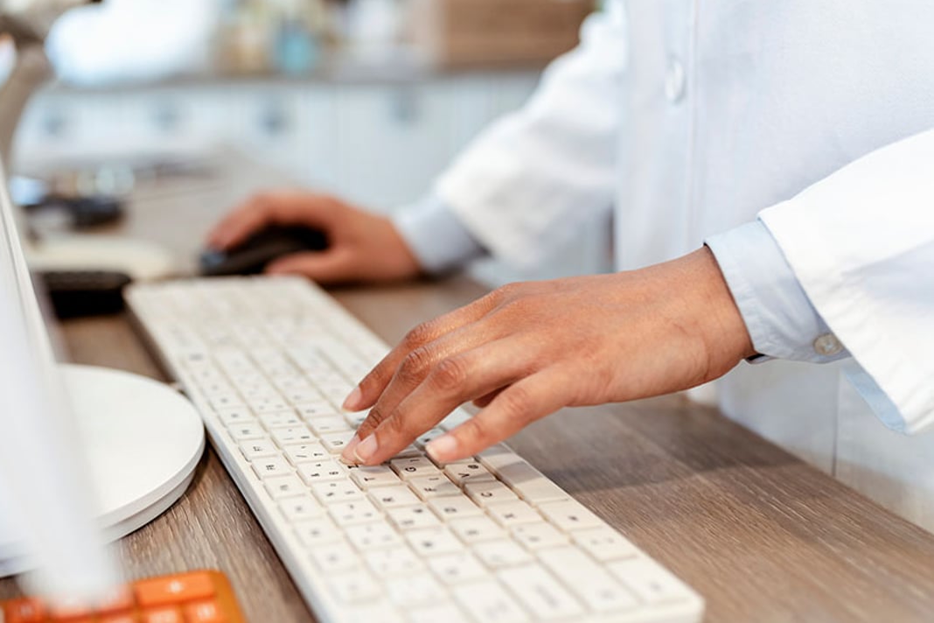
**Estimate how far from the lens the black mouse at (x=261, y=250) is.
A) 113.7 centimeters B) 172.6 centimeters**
A

